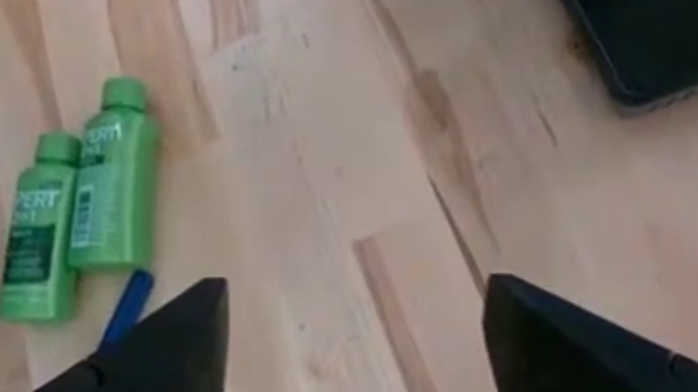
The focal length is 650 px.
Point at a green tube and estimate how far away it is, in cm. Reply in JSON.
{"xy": [40, 282], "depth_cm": 30.8}
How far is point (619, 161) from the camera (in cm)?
26.9
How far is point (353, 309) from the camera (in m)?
0.286
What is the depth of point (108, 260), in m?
0.302
